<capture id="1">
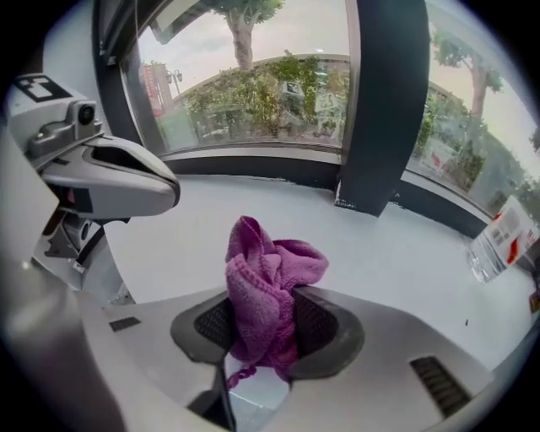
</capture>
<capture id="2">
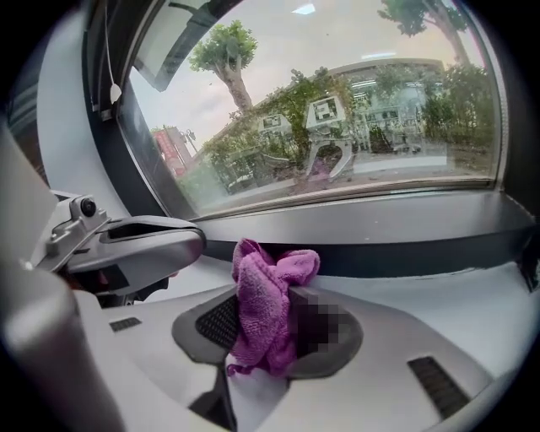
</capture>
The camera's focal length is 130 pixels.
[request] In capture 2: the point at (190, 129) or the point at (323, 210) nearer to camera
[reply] point at (323, 210)
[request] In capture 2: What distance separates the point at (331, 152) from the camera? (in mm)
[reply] 139
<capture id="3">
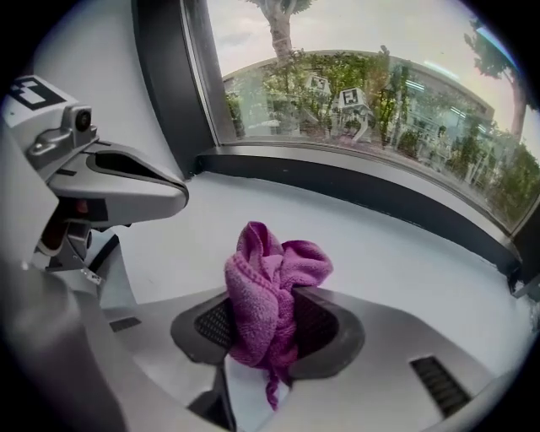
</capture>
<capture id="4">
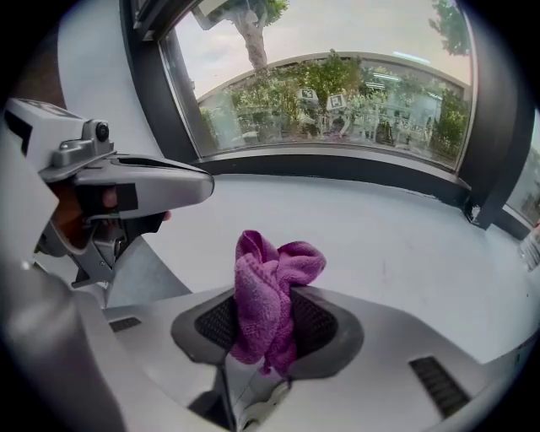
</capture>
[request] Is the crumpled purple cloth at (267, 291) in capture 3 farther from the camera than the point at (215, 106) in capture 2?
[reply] no
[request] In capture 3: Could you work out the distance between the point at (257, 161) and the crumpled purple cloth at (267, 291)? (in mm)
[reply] 220
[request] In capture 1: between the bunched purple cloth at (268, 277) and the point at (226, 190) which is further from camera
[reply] point at (226, 190)
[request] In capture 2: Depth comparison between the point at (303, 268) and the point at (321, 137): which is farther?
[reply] point at (321, 137)
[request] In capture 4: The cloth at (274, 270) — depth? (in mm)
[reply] 89
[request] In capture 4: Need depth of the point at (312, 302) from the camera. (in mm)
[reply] 65
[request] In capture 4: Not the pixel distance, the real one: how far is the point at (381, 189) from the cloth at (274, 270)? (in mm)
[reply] 255
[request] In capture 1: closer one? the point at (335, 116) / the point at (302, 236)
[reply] point at (302, 236)
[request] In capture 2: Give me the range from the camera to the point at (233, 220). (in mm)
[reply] 225
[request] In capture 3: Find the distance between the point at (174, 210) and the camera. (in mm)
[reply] 94
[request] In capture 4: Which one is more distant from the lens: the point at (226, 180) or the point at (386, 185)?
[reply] point at (226, 180)
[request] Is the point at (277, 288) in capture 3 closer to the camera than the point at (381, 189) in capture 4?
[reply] yes
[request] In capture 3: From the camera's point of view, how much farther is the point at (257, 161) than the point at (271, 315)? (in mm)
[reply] 165
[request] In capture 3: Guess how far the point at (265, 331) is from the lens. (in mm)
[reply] 60
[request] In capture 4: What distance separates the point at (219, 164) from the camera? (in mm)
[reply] 368
